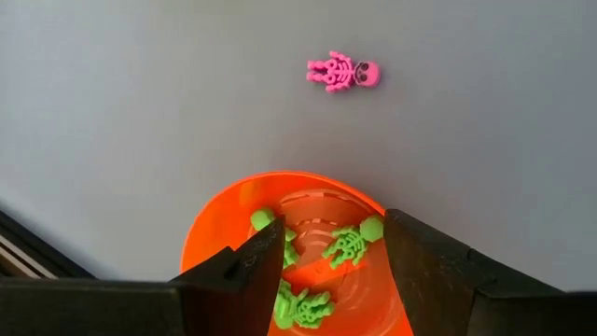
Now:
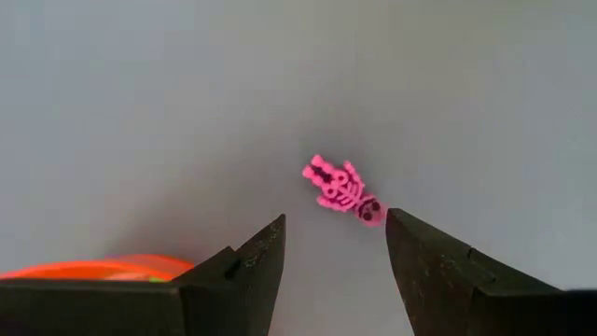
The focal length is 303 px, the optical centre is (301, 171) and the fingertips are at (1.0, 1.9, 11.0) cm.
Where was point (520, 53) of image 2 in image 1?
out of view
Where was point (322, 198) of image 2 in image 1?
[327, 86]
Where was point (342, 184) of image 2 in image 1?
[334, 68]
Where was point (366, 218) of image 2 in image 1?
[363, 80]
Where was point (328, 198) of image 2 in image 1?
[331, 83]
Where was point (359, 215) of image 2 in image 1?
[357, 80]
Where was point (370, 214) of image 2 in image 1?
[365, 74]
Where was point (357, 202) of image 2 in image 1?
[351, 73]
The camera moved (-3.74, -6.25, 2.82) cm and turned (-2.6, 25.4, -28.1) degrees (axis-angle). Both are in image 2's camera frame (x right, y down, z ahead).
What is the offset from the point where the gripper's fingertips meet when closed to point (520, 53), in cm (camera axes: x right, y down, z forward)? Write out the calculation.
In image 1: out of view, so can't triangulate
Depth ≈ 11.7 cm
Right of the camera ≈ 8.6 cm
Down from the camera ≈ -4.6 cm
From the fingertips = (right, down, depth) − fingertips = (8.6, -4.6, 11.7) − (1.0, 1.9, 11.0) = (7.6, -6.5, 0.7) cm
Between the fingers? no
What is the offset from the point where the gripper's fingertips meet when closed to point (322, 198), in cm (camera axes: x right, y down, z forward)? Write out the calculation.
In image 1: (327, 86)
Lens distortion: small
Without the rotation = (327, 86) rotated by (2.6, -25.4, 28.1) degrees = (237, 58)
Disparity in y = 58 − 198 = -140 px
Pixels from centre = 58 − 171 = -113 px
Depth = (focal length × move down − pixels from centre × move ahead) ÷ disparity = (303 × (-6.25) − (-113) × 2.82) ÷ (-140) = (-1893.75 − (-318.66)) ÷ (-140) = -1575.09 ÷ (-140) = 11.3 cm
Right of the camera = (x − centre x) × depth ÷ focal length = (322 − 301) × 11.3 ÷ 303 = 0.8 cm
Down from the camera = (y − centre y) × depth ÷ focal length = (198 − 171) × 11.3 ÷ 303 = 1.0 cm
From the fingertips = (right, down, depth) − fingertips = (0.8, 1.0, 11.3) − (1.0, 1.9, 11.0) = (-0.2, -0.9, 0.3) cm
Between the fingers? maybe
